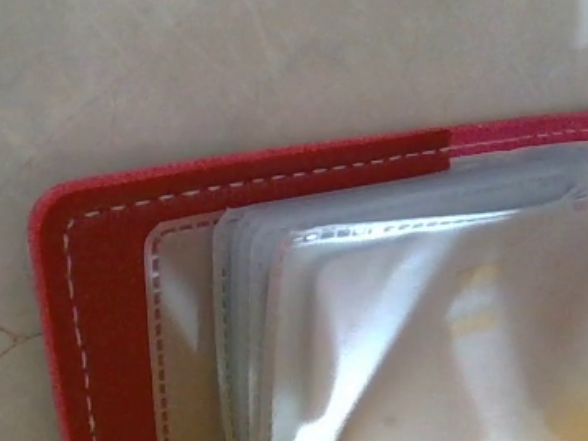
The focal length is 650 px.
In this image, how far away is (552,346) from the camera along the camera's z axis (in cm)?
10.3

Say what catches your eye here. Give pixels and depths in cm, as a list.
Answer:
- card holder (105, 328): 7.6 cm

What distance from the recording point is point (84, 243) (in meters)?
0.073

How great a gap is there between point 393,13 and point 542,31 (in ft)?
0.091

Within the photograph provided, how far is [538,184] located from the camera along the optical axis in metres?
0.097

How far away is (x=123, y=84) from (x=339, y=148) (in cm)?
2.9

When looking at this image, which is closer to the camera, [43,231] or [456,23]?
[43,231]

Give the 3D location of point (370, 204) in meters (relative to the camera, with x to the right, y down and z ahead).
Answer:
(0.010, -0.002, 0.084)

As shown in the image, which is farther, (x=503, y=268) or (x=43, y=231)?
(x=503, y=268)

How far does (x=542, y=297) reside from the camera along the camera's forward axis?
0.099 meters

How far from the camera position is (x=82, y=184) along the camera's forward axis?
7.2cm

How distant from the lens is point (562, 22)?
0.101 m

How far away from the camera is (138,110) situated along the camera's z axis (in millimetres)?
74

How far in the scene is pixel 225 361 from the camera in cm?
8.4

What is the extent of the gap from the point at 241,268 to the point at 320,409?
0.076 ft

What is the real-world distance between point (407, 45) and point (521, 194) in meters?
0.027

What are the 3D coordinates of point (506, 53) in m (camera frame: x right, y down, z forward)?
(0.031, -0.024, 0.098)
